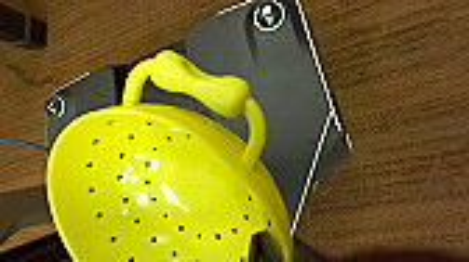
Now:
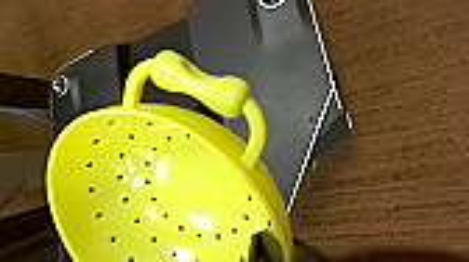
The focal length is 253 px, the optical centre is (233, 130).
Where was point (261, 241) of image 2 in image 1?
on the gripper
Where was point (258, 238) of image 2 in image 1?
on the gripper
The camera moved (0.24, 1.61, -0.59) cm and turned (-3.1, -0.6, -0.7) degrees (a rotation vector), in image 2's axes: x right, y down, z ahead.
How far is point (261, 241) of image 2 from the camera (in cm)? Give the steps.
In image 1: it moves with the camera, so can't triangulate
Depth by eye ≈ 10.3 cm
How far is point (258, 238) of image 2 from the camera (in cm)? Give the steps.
In image 1: it moves with the camera, so can't triangulate
Depth by eye ≈ 10.5 cm
